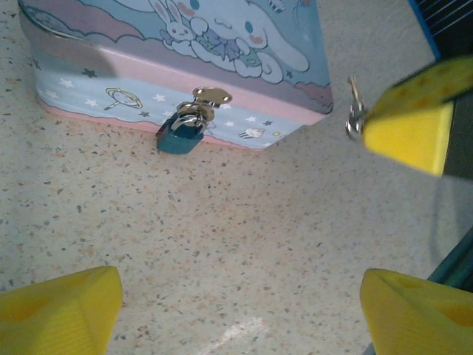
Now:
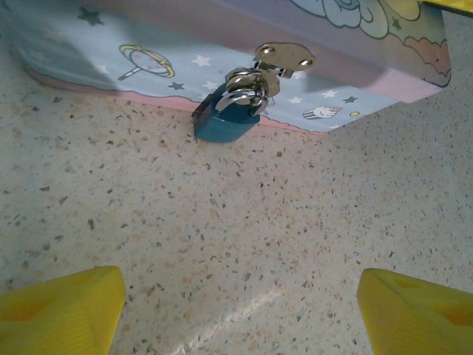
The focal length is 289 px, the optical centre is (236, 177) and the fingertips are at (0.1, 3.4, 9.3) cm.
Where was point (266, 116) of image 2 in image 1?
[212, 136]
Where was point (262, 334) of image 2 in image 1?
[208, 298]
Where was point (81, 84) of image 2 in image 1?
[77, 113]
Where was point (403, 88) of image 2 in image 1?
[300, 114]
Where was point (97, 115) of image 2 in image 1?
[85, 133]
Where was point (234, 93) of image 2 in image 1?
[183, 118]
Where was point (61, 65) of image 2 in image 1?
[65, 100]
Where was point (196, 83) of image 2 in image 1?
[157, 112]
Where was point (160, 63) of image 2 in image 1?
[132, 99]
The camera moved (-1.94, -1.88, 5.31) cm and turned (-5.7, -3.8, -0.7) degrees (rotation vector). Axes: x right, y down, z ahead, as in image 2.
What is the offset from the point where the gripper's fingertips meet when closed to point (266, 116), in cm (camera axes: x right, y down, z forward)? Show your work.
In image 1: (212, 136)
Lens distortion: small
Without the rotation = (212, 136) rotated by (5.7, 3.8, 0.7) degrees = (232, 106)
Parallax in x = 232 - 266 = -34 px
Pixels from centre = 232 - 236 = -4 px
Depth = (focal length × move right - pixels from centre × move ahead) / parallax = (289 × (-1.94) - (-4) × 5.31) / (-34) = (-560.66 - (-21.24)) / (-34) = -539.42 / (-34) = 15.9 cm
Right of the camera = (x - centre x) × depth / focal length = (266 - 236) × 15.9 / 289 = 1.7 cm
Down from the camera = (y - centre y) × depth / focal length = (116 - 177) × 15.9 / 289 = -3.4 cm
From the fingertips = (right, down, depth) - fingertips = (1.7, -3.4, 15.9) - (0.1, 3.4, 9.3) = (1.6, -6.8, 6.6) cm
Between the fingers? no
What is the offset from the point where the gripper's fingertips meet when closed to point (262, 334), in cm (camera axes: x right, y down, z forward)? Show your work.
In image 1: (208, 298)
Lens distortion: small
Without the rotation = (208, 298) rotated by (5.7, 3.8, 0.7) degrees = (227, 265)
Parallax in y = 265 - 334 = -69 px
Pixels from centre = 265 - 177 = 88 px
Depth = (focal length × move down - pixels from centre × move ahead) / parallax = (289 × (-1.88) - 88 × 5.31) / (-69) = (-543.32 - 467.28) / (-69) = -1010.6 / (-69) = 14.6 cm
Right of the camera = (x - centre x) × depth / focal length = (262 - 236) × 14.6 / 289 = 1.3 cm
Down from the camera = (y - centre y) × depth / focal length = (334 - 177) × 14.6 / 289 = 7.9 cm
From the fingertips = (right, down, depth) - fingertips = (1.3, 7.9, 14.6) - (0.1, 3.4, 9.3) = (1.2, 4.5, 5.3) cm
Between the fingers? no
